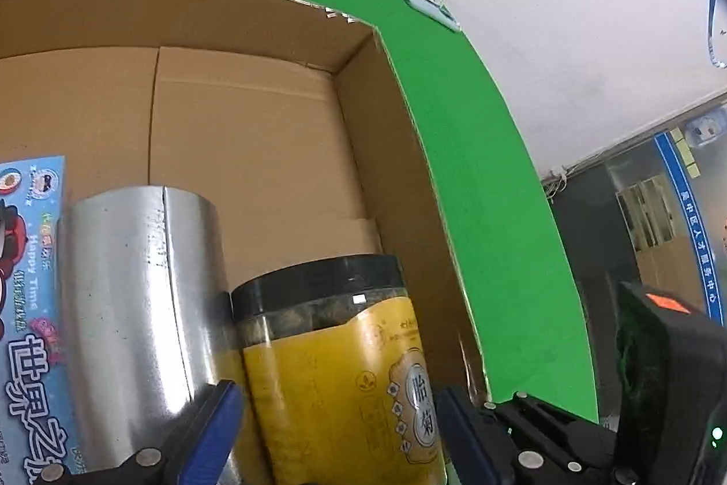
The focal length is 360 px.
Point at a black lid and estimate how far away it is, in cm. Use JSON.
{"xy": [317, 284], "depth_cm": 13.4}
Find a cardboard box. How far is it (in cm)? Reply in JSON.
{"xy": [423, 180], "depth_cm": 23.5}
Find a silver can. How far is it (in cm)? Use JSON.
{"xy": [134, 325], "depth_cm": 10.7}
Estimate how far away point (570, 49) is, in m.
0.798
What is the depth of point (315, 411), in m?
0.128
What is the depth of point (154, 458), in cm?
7.6
